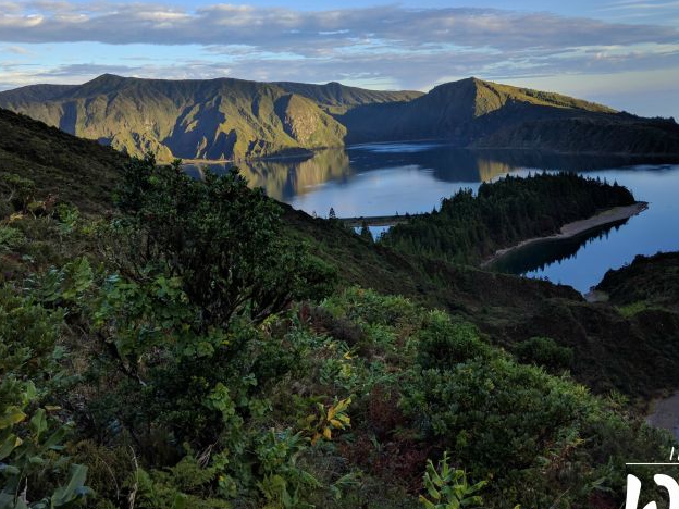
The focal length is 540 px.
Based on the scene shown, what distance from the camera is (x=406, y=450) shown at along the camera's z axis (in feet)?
32.0

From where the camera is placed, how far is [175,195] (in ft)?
23.0

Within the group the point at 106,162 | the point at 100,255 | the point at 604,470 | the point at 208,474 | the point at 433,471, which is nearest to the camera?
the point at 208,474

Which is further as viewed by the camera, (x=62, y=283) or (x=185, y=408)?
(x=62, y=283)

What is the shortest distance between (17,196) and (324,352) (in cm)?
1346

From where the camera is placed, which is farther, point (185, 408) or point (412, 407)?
point (412, 407)

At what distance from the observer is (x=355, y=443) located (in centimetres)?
973

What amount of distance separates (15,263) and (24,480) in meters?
8.88

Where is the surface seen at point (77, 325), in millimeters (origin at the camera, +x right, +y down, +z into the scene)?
(-5093, 1372, 10950)

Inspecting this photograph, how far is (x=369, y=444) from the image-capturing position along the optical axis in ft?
31.9

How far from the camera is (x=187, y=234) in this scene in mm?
6946

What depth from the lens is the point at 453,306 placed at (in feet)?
215

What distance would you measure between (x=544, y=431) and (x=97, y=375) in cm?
752

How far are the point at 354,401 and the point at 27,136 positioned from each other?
41.9m

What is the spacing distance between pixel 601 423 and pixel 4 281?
521 inches

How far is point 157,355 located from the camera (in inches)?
390

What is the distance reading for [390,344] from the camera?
1761 cm

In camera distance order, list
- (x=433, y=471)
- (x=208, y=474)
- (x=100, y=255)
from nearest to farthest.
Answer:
(x=208, y=474)
(x=433, y=471)
(x=100, y=255)

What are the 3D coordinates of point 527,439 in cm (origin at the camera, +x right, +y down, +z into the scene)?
(307, 302, 897)

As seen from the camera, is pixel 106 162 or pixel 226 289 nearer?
pixel 226 289

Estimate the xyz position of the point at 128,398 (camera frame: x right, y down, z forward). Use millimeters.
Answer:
(-2932, 2000, 7880)

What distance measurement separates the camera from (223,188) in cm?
707

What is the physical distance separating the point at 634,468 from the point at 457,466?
4.11 meters
